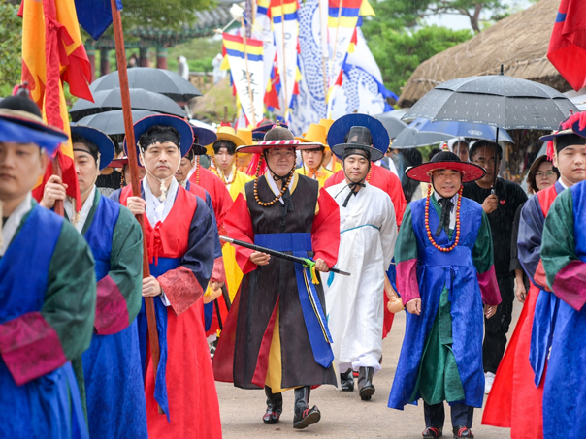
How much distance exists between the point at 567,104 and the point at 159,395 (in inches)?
235

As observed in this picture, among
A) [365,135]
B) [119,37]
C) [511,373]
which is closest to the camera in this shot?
[119,37]

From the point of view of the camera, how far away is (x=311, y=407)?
1244 cm

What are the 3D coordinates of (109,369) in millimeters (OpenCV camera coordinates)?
(-792, 648, 7966)

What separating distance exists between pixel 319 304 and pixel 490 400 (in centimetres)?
175

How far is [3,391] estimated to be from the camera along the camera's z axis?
553cm

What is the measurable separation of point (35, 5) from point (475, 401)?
451cm

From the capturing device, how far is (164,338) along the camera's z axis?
939cm

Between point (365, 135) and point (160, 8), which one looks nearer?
point (365, 135)

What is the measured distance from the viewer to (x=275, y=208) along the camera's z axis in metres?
12.5

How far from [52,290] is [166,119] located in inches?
175

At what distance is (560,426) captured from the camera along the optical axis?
28.8ft

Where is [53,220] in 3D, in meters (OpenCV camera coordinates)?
(-0.74, 0.00, 5.72)

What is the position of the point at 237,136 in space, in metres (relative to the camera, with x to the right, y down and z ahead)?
(-0.59, -0.89, 19.73)

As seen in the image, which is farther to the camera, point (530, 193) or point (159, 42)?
point (159, 42)

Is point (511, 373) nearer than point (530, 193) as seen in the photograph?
Yes

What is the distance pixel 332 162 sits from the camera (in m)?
22.2

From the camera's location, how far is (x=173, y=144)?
10.0 m

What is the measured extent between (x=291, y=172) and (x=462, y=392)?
2.23m

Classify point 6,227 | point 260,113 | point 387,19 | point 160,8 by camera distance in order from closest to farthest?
point 6,227 < point 260,113 < point 160,8 < point 387,19

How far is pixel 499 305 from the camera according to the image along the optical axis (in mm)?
13950

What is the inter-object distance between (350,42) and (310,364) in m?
14.0

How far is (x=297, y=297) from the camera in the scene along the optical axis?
12336mm
